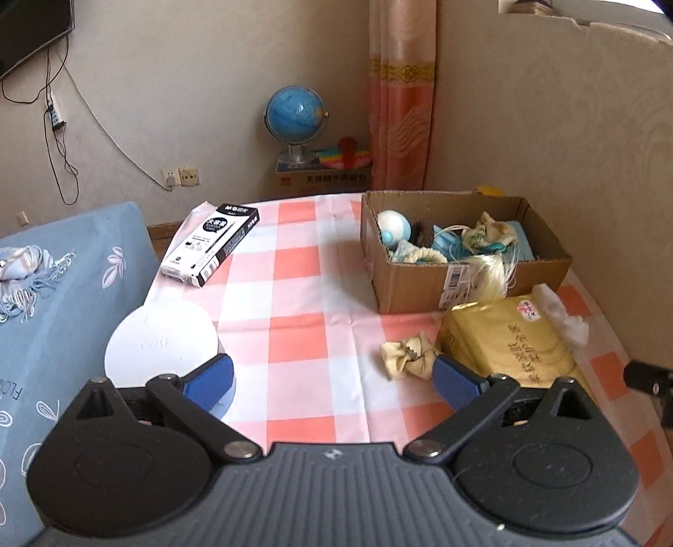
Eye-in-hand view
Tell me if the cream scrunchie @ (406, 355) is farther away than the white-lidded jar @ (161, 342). yes
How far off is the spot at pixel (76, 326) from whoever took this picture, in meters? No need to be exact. about 0.49 meters
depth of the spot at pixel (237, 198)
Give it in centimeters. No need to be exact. about 131 centimeters
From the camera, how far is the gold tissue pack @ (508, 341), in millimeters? about 211 millimeters
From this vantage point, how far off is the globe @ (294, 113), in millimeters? about 916 millimeters
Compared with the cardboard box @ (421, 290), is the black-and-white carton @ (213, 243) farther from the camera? yes
